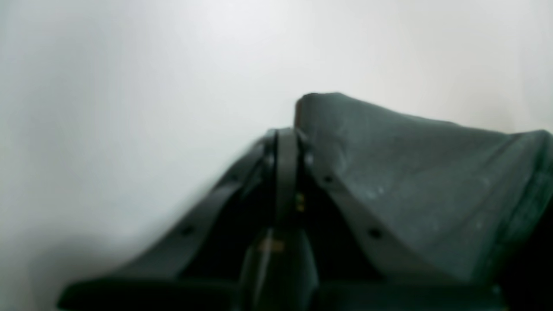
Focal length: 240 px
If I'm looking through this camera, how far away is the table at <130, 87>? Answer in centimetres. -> approx. 8.2 centimetres
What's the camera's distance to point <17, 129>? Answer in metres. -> approx. 0.073 metres
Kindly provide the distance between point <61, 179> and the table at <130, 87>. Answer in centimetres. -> approx. 3.9 centimetres
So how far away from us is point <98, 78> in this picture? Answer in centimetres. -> approx. 7.8 centimetres
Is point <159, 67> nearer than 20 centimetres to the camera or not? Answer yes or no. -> yes
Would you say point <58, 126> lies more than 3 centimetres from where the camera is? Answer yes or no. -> yes
